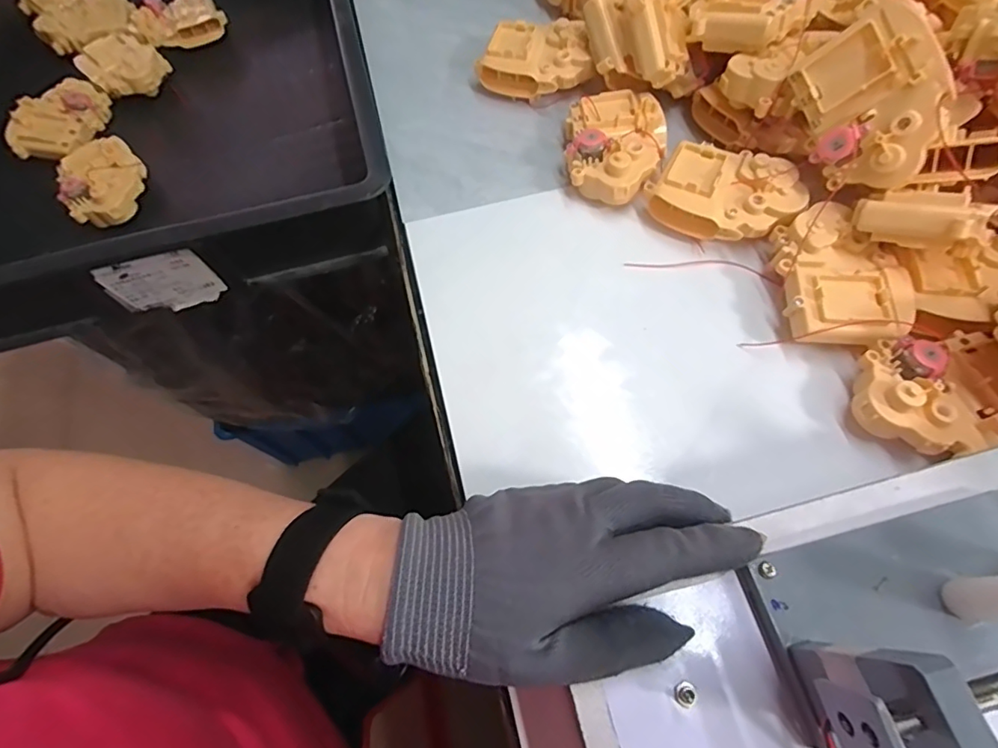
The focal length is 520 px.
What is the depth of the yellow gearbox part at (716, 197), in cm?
37.4
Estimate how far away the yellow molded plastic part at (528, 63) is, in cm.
43.3
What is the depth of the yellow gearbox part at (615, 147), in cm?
39.6
